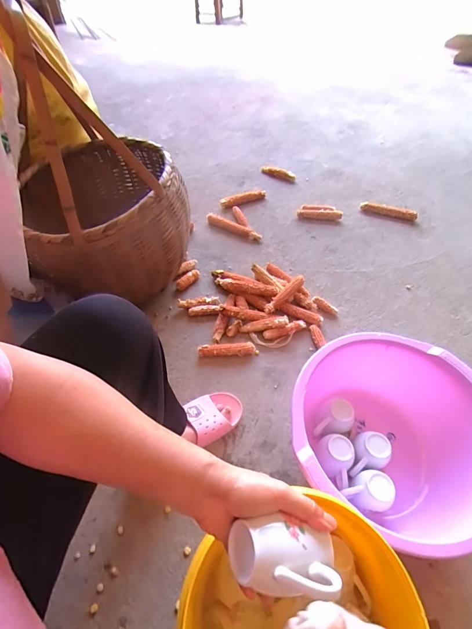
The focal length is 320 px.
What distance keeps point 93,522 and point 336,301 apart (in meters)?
0.778

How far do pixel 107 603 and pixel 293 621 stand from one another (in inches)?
15.06

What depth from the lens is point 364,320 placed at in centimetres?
90.6

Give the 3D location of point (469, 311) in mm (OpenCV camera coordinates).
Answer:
(671, -8, 927)

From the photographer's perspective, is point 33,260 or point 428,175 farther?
point 428,175

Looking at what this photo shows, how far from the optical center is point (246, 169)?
1.318 metres

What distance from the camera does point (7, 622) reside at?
0.222 m

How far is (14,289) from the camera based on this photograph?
1.975 ft

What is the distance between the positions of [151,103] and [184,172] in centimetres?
61.8

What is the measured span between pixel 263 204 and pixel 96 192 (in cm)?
57.9

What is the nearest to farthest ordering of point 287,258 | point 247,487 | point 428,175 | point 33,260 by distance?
point 247,487
point 33,260
point 287,258
point 428,175

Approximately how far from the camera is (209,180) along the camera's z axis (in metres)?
1.270

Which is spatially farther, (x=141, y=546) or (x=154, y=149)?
(x=154, y=149)

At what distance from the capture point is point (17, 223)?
19.99 inches

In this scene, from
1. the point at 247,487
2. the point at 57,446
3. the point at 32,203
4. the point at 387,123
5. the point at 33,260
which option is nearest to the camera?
the point at 57,446

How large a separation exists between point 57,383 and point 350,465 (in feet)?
1.852

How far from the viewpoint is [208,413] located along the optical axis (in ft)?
2.232

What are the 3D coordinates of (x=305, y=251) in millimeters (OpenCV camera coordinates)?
(229, -208, 1066)

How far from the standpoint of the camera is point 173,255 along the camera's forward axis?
757 millimetres

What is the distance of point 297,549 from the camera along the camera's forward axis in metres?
0.279

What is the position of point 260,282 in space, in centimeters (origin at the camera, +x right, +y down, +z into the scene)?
(7.0, -9.1, 91.6)

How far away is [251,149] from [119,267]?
102.5 cm
